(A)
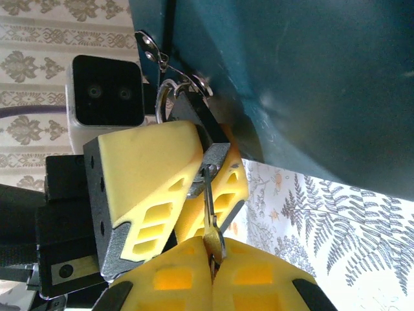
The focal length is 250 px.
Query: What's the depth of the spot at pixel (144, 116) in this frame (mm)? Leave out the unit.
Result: 166
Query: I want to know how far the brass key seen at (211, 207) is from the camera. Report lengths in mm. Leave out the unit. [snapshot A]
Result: 89
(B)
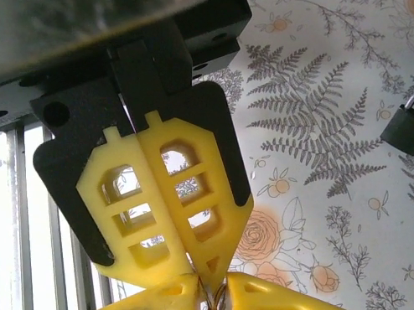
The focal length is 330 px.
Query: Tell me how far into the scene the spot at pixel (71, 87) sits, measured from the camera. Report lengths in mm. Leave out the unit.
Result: 83
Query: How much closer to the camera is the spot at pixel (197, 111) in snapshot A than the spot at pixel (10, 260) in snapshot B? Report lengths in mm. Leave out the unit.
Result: 192
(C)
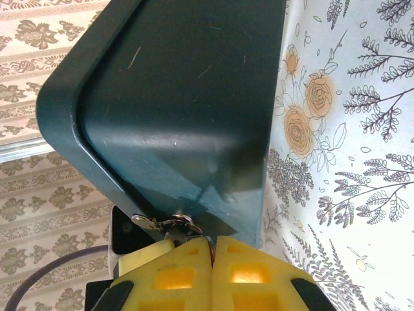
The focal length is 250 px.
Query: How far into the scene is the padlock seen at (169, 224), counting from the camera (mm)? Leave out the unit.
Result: 135
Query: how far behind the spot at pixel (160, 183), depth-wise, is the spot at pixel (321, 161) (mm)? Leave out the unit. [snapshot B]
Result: 164
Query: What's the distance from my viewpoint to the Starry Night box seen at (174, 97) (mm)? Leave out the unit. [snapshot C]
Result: 77
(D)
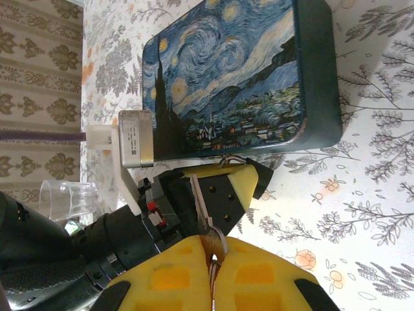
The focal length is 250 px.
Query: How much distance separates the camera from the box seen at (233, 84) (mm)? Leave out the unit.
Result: 182
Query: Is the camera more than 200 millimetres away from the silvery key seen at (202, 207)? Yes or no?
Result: no
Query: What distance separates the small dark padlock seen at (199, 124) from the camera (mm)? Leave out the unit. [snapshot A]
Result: 83
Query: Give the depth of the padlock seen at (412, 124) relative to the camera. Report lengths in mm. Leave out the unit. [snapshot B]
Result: 224
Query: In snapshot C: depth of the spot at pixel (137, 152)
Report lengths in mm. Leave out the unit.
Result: 82
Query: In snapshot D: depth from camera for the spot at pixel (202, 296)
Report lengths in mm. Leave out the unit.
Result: 56
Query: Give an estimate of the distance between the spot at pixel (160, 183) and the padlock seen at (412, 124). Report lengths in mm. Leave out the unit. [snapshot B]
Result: 206
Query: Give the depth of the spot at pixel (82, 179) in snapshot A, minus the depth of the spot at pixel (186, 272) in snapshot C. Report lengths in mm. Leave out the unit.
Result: 60
